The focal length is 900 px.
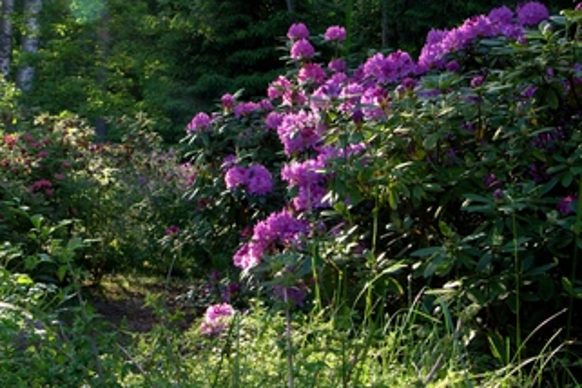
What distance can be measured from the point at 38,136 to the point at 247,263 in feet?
11.1

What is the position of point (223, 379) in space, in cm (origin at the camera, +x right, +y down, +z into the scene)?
(-19, 53, 263)

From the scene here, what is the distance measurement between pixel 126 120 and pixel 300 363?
7.62 m

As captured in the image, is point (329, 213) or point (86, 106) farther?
point (86, 106)

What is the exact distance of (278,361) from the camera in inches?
111

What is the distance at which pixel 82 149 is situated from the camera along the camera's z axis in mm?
7644

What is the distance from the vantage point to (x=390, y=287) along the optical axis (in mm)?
4052

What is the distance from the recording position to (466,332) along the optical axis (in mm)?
3461

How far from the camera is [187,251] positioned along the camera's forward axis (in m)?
6.42

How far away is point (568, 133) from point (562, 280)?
31.4 inches

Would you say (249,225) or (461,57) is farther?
(249,225)

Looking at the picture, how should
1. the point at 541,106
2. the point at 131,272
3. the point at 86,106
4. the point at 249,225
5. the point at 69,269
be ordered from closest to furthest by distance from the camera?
1. the point at 69,269
2. the point at 541,106
3. the point at 249,225
4. the point at 131,272
5. the point at 86,106

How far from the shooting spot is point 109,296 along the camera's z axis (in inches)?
260

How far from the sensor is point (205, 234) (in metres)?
5.96

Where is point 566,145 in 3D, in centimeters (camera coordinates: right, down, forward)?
(111, -20, 375)

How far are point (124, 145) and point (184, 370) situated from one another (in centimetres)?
671

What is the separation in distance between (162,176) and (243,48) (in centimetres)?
676

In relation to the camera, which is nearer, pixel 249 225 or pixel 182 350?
pixel 182 350

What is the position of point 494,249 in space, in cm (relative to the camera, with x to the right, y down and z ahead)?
(76, 20, 351)

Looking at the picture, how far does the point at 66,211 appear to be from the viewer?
6.99 metres

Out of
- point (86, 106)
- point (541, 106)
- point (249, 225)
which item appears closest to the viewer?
point (541, 106)

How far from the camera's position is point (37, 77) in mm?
13665

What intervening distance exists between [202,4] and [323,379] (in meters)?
12.8
